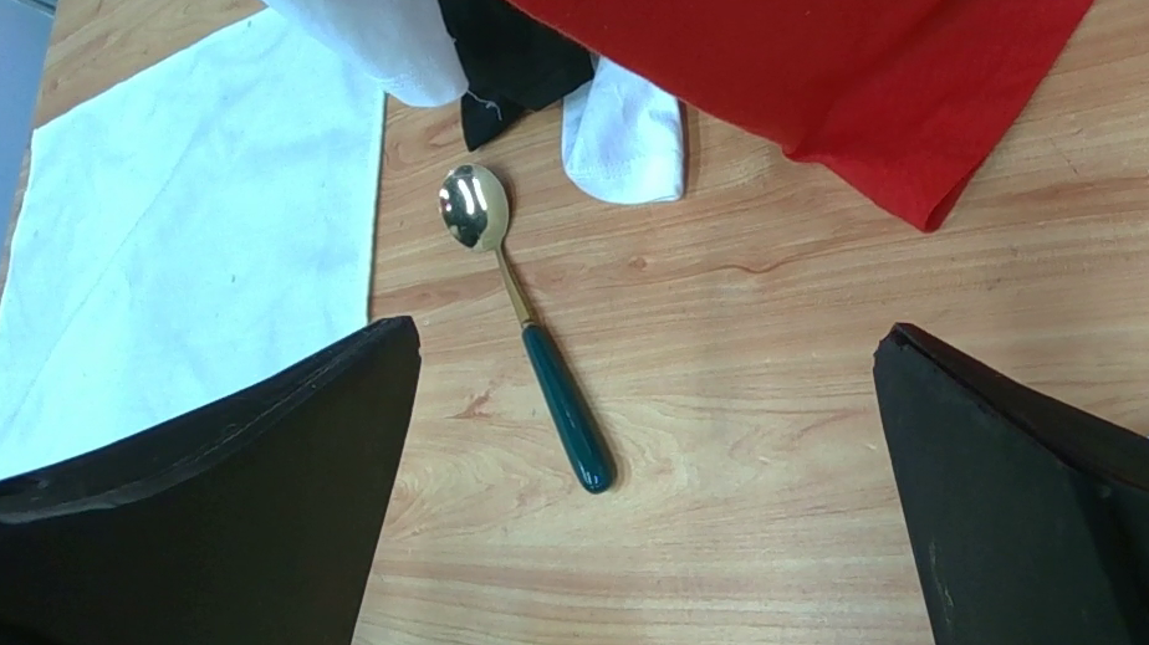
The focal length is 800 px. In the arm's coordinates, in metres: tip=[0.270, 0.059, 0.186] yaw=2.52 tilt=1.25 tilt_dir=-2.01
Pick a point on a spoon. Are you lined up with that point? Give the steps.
Spoon: pixel (535, 337)
Where the gripper would land if lowered vertically: (891, 421)
Offset right in the picture ~ -0.158 m
Offset up in the picture ~ 0.048 m
Picture right, in the arm's axes = (cos(yaw), sin(yaw)) = (cos(2.52), sin(2.52)) = (-0.813, 0.582)
Picture up, in the arm's axes = (-sin(yaw), cos(yaw)) = (-0.582, -0.813)
Move = offset right * picture right + offset up * picture up = -0.158 * (-0.813, 0.582) + 0.048 * (-0.582, -0.813) = (0.101, -0.131) m
Goal = tip + move = (0.270, 0.059) + (0.101, -0.131) = (0.371, -0.072) m
Length of the move = sqrt(0.101**2 + (-0.131)**2) = 0.165 m
Lined up (within 0.02 m)? 0.165 >= 0.02, so no
